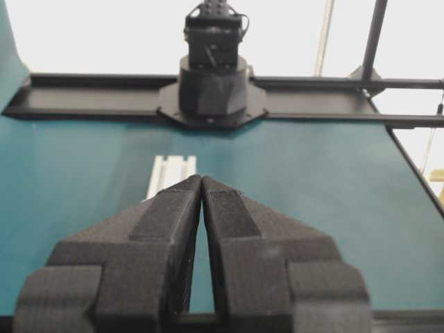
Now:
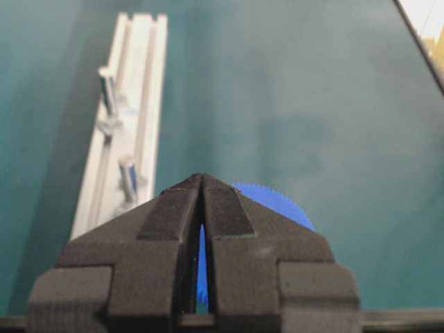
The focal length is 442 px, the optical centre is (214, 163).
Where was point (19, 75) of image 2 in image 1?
[70, 207]
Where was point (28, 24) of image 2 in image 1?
[79, 166]
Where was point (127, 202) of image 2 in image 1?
hidden
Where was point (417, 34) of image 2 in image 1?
[415, 165]
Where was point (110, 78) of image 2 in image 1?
hidden
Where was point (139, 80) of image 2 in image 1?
hidden
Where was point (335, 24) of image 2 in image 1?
[341, 159]
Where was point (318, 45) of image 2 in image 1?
[326, 177]
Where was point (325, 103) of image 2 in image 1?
[336, 226]
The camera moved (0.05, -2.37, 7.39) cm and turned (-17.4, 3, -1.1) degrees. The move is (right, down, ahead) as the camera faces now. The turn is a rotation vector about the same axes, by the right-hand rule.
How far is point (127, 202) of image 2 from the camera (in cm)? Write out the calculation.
In image 1: hidden, so can't triangulate
Depth ≈ 38.7 cm
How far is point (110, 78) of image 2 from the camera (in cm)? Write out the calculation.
In image 1: hidden, so can't triangulate
Depth ≈ 42.5 cm
